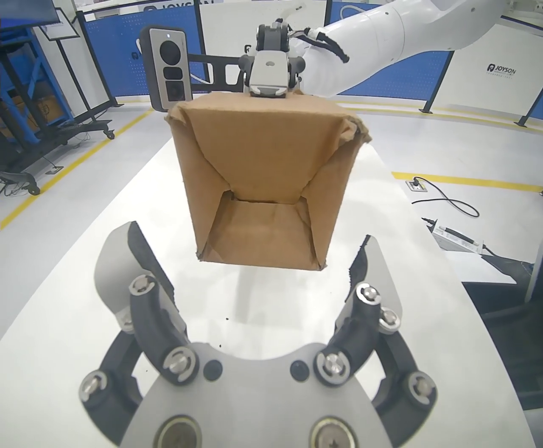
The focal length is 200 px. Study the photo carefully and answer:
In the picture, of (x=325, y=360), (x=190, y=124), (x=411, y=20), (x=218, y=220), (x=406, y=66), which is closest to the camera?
(x=325, y=360)

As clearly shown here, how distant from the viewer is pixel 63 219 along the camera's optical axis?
1.23 metres

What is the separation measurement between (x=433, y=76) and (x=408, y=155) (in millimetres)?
1475

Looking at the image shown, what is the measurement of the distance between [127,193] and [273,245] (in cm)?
40.3

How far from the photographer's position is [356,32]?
232 millimetres

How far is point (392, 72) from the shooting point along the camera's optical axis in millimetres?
2267

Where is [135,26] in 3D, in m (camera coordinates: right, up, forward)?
(-1.462, 2.377, 2.186)

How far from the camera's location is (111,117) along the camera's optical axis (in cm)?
255.4

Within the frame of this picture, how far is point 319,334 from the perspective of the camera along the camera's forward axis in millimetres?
229

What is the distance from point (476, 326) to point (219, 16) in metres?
3.12

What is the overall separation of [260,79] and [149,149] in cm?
215.0

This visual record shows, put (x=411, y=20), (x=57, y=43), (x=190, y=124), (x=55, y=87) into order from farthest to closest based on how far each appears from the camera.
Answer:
(x=55, y=87) → (x=57, y=43) → (x=411, y=20) → (x=190, y=124)

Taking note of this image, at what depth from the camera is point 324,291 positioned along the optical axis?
26.7 cm

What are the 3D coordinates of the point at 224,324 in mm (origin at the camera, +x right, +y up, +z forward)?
(-40, -113, 234)

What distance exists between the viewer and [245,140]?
8.1cm

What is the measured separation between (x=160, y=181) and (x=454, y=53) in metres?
3.44

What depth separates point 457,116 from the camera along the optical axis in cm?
234.3

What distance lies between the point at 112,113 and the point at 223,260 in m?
3.61

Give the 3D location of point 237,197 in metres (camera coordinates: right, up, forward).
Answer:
(-0.013, 0.018, 0.118)

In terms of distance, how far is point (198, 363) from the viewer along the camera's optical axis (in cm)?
6.0

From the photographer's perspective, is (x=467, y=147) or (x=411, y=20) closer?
(x=411, y=20)

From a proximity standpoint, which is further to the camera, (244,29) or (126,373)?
(244,29)
